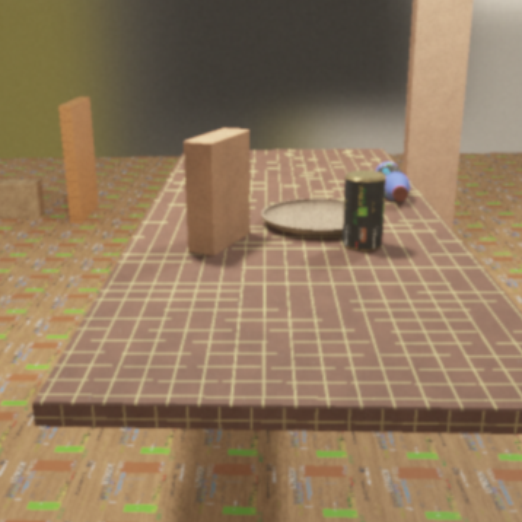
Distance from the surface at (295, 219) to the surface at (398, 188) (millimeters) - 229 millimeters
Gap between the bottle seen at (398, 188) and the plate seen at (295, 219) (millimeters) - 83 millimeters
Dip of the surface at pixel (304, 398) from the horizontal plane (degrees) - 1°
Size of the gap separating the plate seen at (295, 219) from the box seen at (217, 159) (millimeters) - 30 millimeters
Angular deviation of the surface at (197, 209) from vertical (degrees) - 0°
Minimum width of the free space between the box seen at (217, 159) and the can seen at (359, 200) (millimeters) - 172 millimeters
